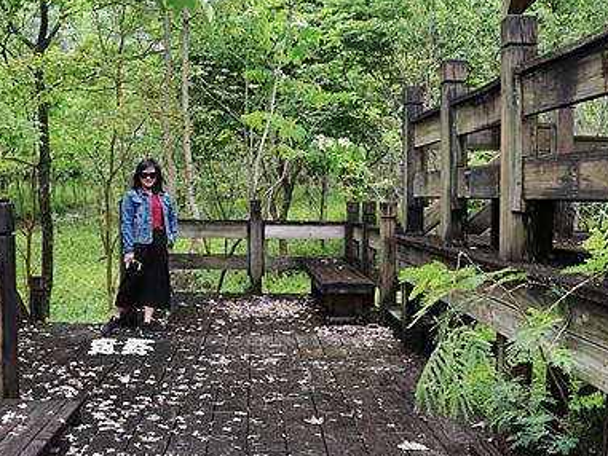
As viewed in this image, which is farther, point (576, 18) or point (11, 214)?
point (576, 18)

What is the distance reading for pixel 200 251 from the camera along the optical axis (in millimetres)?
13818

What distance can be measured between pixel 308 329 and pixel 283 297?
206 cm

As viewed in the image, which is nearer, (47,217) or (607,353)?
(607,353)

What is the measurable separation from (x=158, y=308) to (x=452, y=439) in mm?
3922

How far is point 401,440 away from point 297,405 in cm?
83

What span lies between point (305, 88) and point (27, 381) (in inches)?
279

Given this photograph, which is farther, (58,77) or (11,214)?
(58,77)

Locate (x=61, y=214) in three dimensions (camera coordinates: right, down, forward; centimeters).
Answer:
(-693, -39, 2136)

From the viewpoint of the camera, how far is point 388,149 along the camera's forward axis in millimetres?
12880

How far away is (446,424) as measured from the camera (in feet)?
13.4

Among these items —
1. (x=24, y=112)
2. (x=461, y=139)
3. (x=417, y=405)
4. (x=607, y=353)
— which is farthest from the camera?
(x=24, y=112)

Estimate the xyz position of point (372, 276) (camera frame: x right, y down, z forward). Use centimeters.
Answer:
(76, 54, 849)

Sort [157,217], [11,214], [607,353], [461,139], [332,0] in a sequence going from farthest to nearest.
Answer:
[332,0]
[157,217]
[461,139]
[11,214]
[607,353]

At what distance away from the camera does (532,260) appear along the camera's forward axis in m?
3.73

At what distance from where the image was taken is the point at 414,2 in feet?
38.1

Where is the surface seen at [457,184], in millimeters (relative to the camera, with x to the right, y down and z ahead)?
(992, -287, 4977)

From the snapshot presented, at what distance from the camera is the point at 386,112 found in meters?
12.6

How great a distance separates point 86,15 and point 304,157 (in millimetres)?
3981

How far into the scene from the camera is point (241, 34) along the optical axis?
11023 millimetres

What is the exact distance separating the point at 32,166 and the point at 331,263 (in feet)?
15.7

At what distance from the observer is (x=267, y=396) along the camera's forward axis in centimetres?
472

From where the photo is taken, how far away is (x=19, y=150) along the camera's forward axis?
966cm
